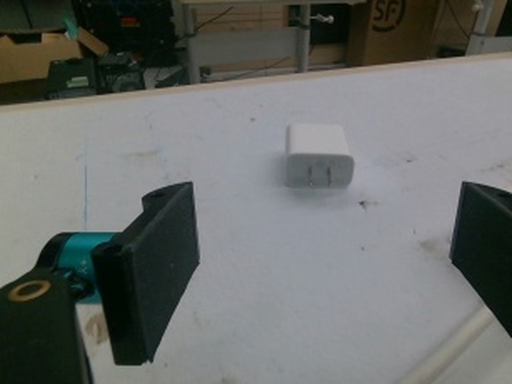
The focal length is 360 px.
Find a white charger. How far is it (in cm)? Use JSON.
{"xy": [319, 159], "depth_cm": 24.0}
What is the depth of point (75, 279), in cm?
7.3
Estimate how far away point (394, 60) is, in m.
2.67
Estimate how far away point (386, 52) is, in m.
2.60
